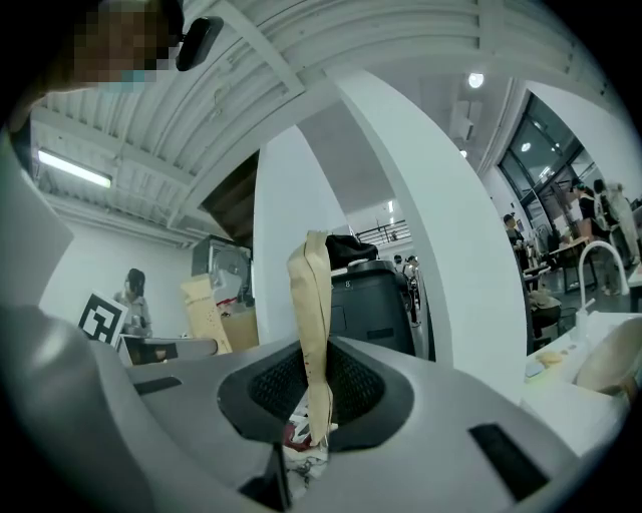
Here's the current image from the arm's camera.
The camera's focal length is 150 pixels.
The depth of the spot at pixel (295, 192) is 143cm.
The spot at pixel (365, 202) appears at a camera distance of 595cm.
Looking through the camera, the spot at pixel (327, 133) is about 344cm away.
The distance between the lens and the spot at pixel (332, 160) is 424cm.
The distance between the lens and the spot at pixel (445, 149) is 30cm.
